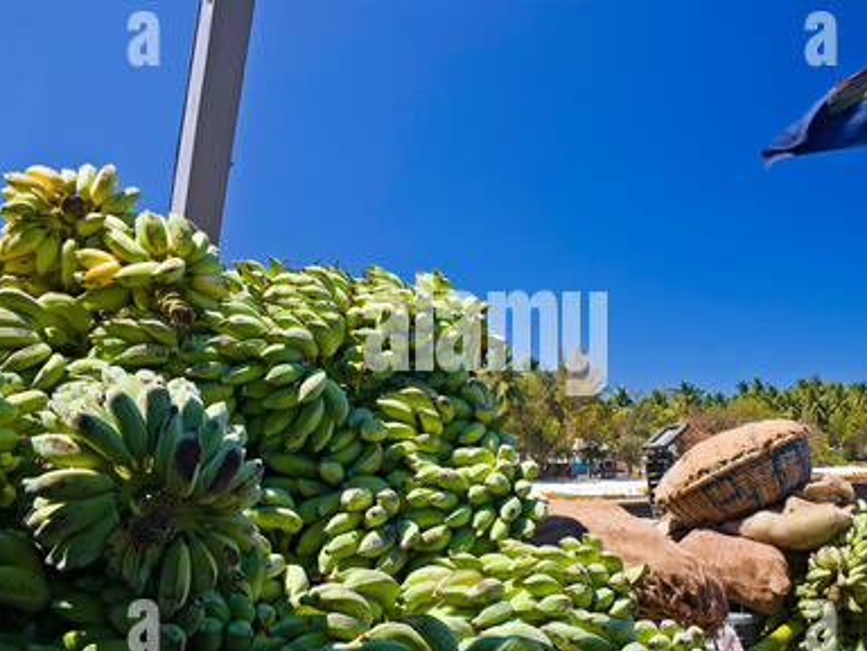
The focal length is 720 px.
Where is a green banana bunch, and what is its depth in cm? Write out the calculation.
Pixel: (143, 484)
Opposite edges: (46, 412), (238, 557)
Size in the image = √((238 - 46)² + (557 - 412)²) = 241 px
True size ≈ 39.3 cm
Distance from the camera = focal length × true size / size in the image = 720 × 39.3 / 241 = 117.4 cm
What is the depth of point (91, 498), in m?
1.160
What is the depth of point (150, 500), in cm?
119.3
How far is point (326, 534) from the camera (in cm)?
168.8
